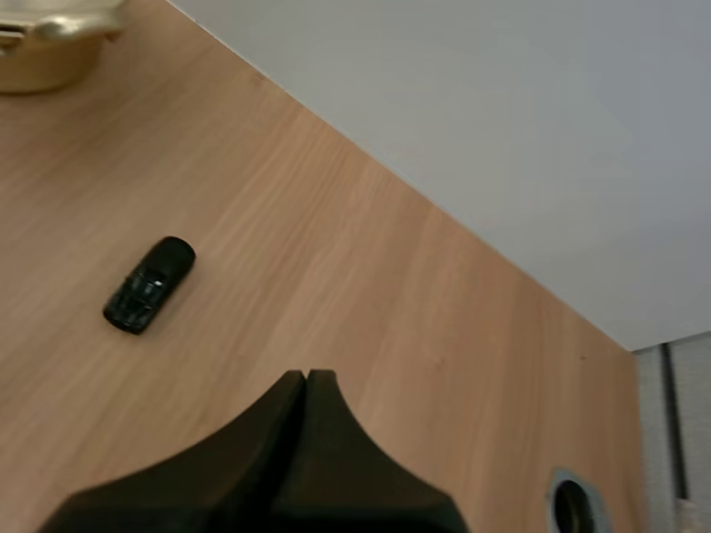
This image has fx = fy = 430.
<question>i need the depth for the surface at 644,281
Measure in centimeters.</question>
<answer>44.5 cm</answer>
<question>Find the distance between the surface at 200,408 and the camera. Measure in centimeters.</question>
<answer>26.8 cm</answer>
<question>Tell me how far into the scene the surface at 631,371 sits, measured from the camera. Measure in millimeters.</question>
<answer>517 mm</answer>
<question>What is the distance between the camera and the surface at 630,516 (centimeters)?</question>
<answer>41.7 cm</answer>
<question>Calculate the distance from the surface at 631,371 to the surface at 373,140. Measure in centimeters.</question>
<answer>41.3 cm</answer>
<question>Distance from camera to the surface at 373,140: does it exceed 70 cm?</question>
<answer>no</answer>
